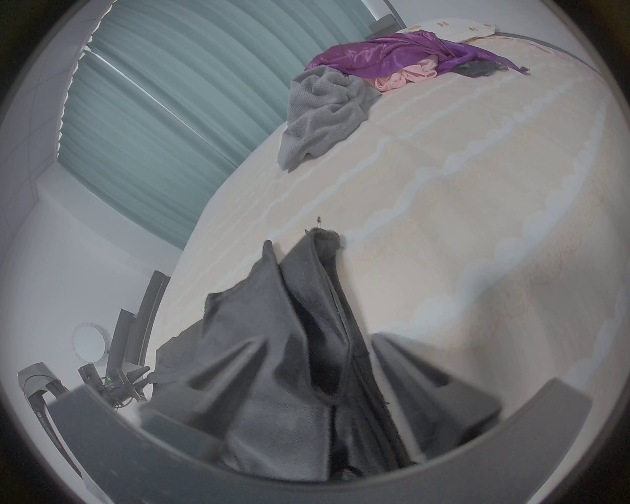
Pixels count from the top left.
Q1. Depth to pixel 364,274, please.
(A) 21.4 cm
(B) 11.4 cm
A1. (B)

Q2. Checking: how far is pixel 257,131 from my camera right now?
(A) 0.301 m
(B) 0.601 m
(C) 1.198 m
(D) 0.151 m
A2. (C)

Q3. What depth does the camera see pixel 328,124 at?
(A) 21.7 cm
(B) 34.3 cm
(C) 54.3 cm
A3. (A)

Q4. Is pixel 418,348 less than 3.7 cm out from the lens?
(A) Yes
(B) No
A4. (B)

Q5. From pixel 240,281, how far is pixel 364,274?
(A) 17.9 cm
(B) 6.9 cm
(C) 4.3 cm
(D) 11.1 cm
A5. (A)

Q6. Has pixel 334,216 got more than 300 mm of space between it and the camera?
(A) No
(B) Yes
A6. (A)

